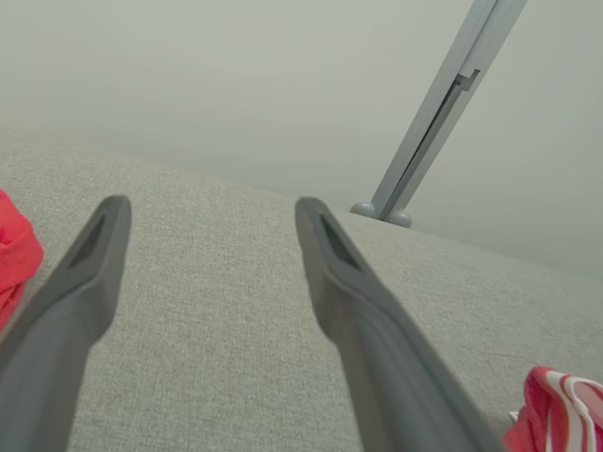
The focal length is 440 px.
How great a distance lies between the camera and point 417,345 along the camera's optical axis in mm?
73

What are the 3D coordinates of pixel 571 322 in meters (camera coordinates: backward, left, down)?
(-0.436, -0.239, 0.084)

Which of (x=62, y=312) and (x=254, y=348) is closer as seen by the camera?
(x=62, y=312)

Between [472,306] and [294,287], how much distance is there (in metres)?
0.160

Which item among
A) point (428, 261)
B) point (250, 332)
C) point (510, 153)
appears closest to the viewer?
point (250, 332)

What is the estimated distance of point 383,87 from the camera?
68.9cm

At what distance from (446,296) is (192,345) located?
0.748 feet

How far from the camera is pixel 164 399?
22.5cm

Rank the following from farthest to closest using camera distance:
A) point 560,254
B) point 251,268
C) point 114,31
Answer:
1. point 560,254
2. point 114,31
3. point 251,268

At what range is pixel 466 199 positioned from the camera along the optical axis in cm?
81.8

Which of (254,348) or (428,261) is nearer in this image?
(254,348)

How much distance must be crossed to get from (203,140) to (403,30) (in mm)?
354

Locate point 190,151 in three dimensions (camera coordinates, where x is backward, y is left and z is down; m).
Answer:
(-0.730, 0.191, -0.130)

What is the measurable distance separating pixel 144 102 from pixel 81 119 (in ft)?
0.395

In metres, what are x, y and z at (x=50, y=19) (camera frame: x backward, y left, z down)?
(-0.591, 0.386, -0.320)

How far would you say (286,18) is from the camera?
0.619 m

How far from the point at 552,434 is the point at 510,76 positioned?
59.1 cm

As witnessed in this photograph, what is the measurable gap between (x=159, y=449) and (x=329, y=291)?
17.1 centimetres

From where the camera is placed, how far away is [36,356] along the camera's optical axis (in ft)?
0.202

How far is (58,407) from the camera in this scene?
63 millimetres

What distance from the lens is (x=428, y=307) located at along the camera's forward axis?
1.211 feet

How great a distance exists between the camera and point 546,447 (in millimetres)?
242

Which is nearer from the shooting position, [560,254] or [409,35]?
[409,35]
